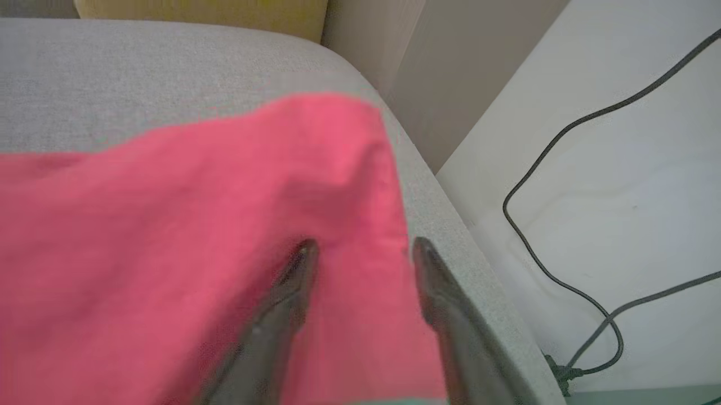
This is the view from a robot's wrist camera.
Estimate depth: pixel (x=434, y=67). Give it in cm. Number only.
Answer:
35.2
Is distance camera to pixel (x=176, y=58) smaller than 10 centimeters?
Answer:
no
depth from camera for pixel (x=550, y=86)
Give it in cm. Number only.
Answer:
39.3
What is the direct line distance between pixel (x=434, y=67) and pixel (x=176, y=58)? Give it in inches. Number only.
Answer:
11.2
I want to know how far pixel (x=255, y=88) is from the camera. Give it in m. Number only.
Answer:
0.224
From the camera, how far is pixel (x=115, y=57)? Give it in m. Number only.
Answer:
0.195
